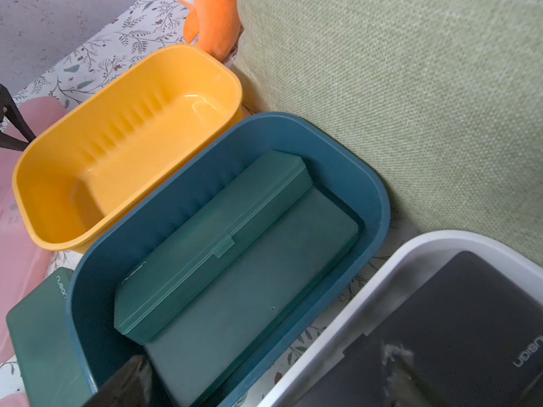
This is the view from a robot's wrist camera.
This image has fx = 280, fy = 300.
Prompt: Which way to the white tub at (302, 372) from the tool tip, left or right?
[1] right
[2] left
Response: 1

Prompt: The white tub at (302, 372): how far in front of the fingers, along the direction the hand points?
[1] 4.9 centimetres
[2] 9.9 centimetres
[3] 20.3 centimetres
[4] 41.3 centimetres
Response: 1

Prompt: How far ahead of the fingertips is the teal tub at (364, 170), measured along the gripper's pointing direction?
[1] 14.4 centimetres
[2] 7.5 centimetres
Response: 1

Prompt: Left or right of the gripper: the teal tub at (364, 170)?
[1] right
[2] left
Response: 1

Prompt: If I want the jaws centered on the teal tub at (364, 170) vertically in the wrist view, how far up or down do I go?
[1] 2.2 centimetres down
[2] 2.2 centimetres up
Response: 2

